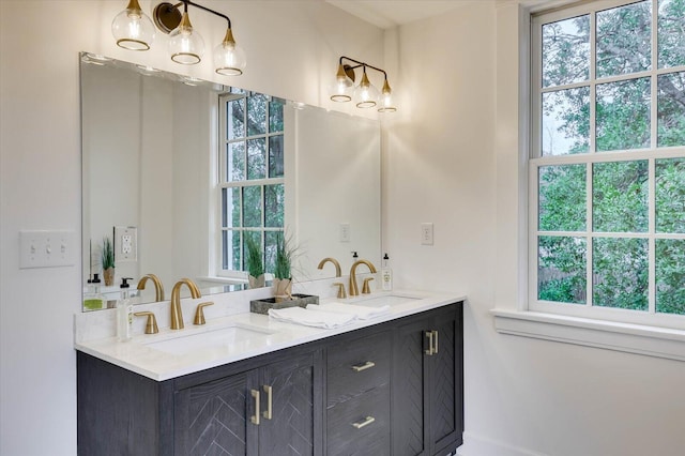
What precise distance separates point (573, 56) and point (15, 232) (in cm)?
239

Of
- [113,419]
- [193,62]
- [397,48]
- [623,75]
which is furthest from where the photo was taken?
[397,48]

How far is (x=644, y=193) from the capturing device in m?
2.13

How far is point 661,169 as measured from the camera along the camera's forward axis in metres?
2.09

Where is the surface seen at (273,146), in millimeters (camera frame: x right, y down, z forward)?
(-323, -383, 2318)

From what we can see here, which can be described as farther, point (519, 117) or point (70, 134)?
point (519, 117)

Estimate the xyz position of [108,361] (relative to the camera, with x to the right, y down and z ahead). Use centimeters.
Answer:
(-70, 40, 148)

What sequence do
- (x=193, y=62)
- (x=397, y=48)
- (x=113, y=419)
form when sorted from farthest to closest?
1. (x=397, y=48)
2. (x=193, y=62)
3. (x=113, y=419)

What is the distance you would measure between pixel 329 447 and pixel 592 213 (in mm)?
1543

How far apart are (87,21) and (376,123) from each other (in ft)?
5.36

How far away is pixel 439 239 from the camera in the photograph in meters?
2.71

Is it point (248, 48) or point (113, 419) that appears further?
point (248, 48)

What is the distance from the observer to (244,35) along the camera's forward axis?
7.12ft

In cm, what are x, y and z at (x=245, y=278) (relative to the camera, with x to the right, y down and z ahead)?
(-43, 22, 218)

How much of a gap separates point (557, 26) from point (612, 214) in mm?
947

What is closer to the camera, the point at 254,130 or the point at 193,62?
the point at 193,62

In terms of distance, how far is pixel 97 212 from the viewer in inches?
66.9

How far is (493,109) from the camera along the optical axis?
98.4 inches

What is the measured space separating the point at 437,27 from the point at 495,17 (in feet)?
1.12

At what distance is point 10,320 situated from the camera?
1.50 metres

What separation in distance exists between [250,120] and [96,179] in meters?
0.74

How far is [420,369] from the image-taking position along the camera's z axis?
2324mm

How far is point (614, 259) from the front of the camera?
7.25 ft
